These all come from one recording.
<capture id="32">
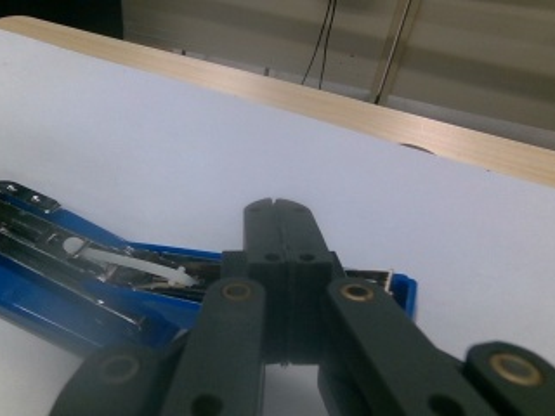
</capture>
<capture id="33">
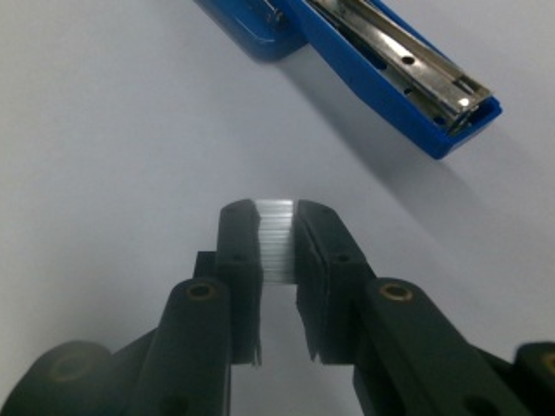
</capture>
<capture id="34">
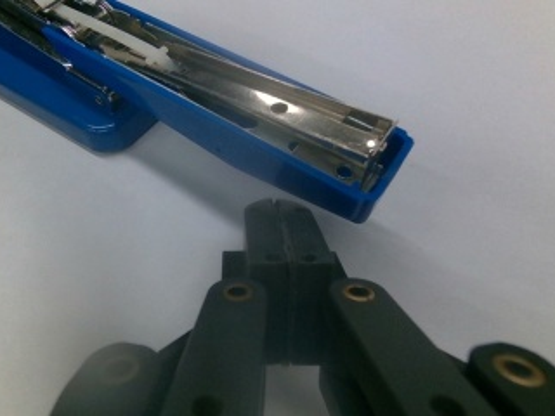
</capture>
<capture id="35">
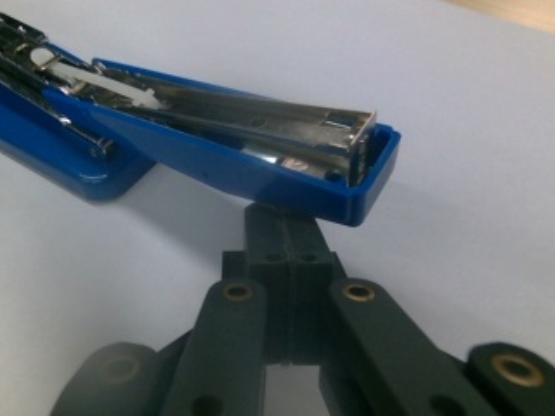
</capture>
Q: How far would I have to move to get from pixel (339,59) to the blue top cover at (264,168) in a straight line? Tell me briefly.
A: ~13.9 cm
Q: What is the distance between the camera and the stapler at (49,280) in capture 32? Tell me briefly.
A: I'd say 14.3 cm.
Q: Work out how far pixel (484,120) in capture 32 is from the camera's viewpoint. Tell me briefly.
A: The depth is 136.7 cm.
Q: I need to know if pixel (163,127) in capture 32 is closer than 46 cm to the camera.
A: Yes.
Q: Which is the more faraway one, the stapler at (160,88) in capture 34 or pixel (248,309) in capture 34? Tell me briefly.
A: The more distant is the stapler at (160,88) in capture 34.
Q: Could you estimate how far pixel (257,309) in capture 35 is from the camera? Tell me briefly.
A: Estimated at 6.5 cm.
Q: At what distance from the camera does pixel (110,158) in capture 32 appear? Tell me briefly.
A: It's roughly 23.7 cm from the lens.
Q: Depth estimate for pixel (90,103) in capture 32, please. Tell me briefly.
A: The depth is 28.7 cm.
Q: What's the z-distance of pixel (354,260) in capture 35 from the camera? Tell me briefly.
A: Close to 13.1 cm.
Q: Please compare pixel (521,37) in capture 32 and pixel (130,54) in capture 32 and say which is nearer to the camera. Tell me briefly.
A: Pixel (130,54) in capture 32, it seems.
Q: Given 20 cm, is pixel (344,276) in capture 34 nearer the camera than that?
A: Yes.
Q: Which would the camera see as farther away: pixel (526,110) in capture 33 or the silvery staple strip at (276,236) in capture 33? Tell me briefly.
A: I think pixel (526,110) in capture 33.
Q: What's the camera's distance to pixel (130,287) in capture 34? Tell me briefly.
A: Maybe 10.4 cm.
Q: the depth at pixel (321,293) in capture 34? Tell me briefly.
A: Looks like 7.6 cm.
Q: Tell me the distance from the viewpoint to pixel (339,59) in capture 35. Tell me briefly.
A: It's roughly 19.9 cm from the lens.
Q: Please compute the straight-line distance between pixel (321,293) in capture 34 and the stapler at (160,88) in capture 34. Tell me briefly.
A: Estimated: 6.9 cm.
